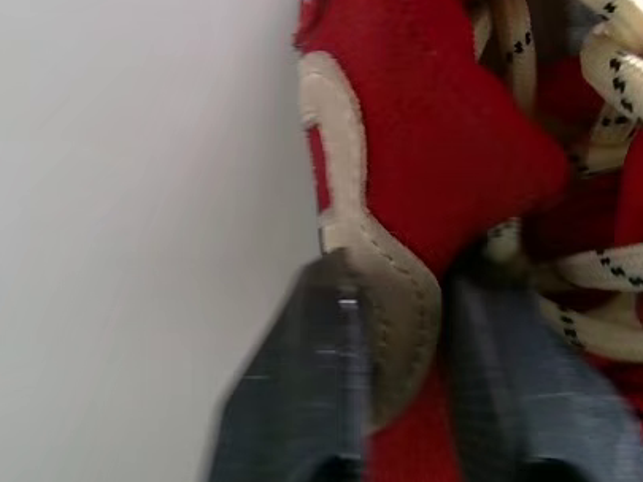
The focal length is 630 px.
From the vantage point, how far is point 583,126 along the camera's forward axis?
82mm

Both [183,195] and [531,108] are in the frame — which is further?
[183,195]

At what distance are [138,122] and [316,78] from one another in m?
0.041

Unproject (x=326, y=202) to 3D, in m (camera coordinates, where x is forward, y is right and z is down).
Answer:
(0.090, 0.001, -0.006)

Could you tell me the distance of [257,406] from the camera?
0.214 ft

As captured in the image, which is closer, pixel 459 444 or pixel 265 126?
pixel 459 444

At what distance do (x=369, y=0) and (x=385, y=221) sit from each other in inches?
1.10

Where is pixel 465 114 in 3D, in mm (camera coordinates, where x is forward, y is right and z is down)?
(75, 17, -15)

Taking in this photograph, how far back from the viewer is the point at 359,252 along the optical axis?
3.32 inches

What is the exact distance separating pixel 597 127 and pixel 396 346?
0.127 ft

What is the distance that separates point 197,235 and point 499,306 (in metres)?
0.058

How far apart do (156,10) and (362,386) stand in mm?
79

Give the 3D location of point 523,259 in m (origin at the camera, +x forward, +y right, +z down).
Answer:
(0.082, 0.026, 0.002)

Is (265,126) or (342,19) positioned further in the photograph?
(265,126)

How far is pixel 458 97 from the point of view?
0.074m

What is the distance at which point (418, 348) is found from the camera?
3.34 inches

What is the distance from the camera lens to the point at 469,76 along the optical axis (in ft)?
0.241

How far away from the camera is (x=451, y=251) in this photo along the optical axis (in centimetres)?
8.1

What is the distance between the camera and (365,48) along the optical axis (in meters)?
0.078

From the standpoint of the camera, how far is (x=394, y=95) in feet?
0.253
